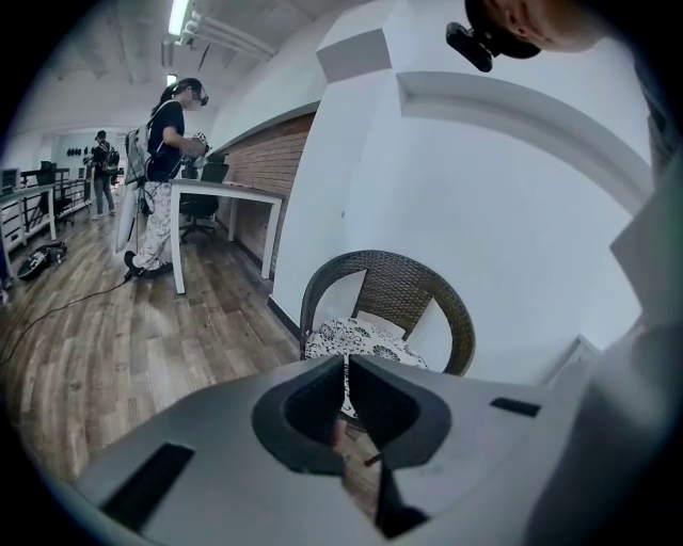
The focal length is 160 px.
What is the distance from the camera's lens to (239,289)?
1.16m

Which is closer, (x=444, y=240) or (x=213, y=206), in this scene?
(x=444, y=240)

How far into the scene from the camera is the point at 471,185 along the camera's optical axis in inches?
18.95

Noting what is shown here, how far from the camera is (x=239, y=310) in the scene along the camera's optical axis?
962mm

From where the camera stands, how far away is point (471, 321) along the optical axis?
1.438ft

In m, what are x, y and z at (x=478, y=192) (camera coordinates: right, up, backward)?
(0.521, 0.310, -0.471)

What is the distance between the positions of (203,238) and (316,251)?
2.10m

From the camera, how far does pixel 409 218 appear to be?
0.65m

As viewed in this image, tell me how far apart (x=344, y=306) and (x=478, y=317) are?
57.6 centimetres

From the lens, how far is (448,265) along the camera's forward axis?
22.87 inches

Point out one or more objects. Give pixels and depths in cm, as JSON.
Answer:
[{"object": "cushion", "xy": [362, 338], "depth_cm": 54.3}, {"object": "desk", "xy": [229, 192], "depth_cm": 85.3}]

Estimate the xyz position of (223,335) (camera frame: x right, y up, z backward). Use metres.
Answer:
(-0.669, -0.351, -0.751)

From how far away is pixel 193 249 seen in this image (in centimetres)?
144.3

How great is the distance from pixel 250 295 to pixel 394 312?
105.7cm

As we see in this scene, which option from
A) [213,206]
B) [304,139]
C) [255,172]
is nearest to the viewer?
[304,139]

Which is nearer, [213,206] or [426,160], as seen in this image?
[426,160]

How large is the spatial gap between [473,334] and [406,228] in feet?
1.59

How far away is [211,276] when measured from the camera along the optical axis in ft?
3.81
